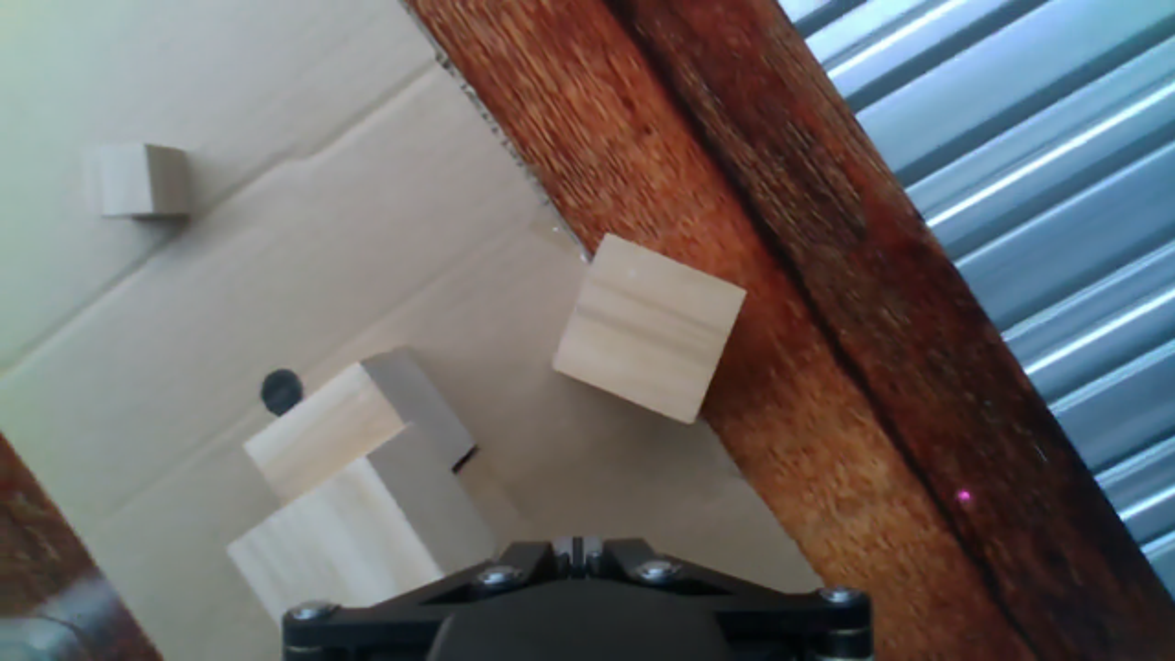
| the small block located at (650,324) width estimate | 61 mm |
